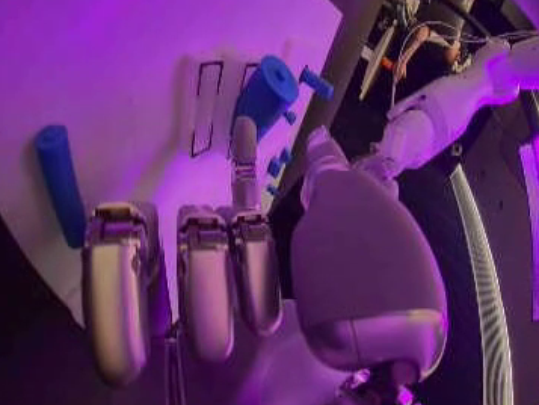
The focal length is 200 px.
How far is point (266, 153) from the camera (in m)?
0.280
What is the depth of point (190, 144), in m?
0.128
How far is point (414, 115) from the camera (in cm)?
34.6
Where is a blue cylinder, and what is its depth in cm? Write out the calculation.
Position in the image: (271, 88)
Edge pixels: (248, 80), (283, 112)
Span in pixels = sqrt((283 - 248)**2 + (112 - 80)**2) = 47 px
Actual span ~ 2.9 cm
Depth = focal length * actual span / span in pixels = 200 * 2.9 / 47 = 12.3 cm
